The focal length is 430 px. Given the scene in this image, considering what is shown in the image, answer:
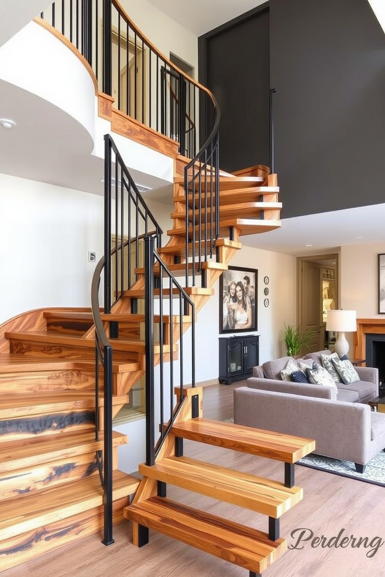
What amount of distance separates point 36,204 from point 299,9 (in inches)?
171

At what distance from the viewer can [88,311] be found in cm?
475

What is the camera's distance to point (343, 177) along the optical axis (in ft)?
16.8

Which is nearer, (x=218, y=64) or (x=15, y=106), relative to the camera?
(x=15, y=106)

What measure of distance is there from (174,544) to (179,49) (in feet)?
23.5

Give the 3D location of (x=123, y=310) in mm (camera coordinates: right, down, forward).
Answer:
(-618, 197, 3820)

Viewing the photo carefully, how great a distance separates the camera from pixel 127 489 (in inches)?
97.3

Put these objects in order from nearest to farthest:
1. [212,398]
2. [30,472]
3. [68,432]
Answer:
1. [30,472]
2. [68,432]
3. [212,398]

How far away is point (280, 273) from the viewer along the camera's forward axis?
9.46 m

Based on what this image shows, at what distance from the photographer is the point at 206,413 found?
5371mm

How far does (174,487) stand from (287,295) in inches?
277

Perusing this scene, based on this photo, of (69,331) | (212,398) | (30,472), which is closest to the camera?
(30,472)

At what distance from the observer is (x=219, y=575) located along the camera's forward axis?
214 cm

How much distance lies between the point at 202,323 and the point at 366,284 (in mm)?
3321

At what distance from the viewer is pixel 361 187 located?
16.3ft

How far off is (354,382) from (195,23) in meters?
6.21

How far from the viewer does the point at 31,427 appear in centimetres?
259

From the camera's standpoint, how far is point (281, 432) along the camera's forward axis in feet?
13.1

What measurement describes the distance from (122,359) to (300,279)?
7.50 metres

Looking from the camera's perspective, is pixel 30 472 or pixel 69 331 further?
pixel 69 331

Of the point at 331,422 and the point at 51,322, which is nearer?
the point at 331,422

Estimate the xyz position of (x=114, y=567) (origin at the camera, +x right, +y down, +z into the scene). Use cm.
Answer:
(-39, 142, 216)

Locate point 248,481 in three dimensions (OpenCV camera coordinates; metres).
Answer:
(0.30, 1.03, 2.27)
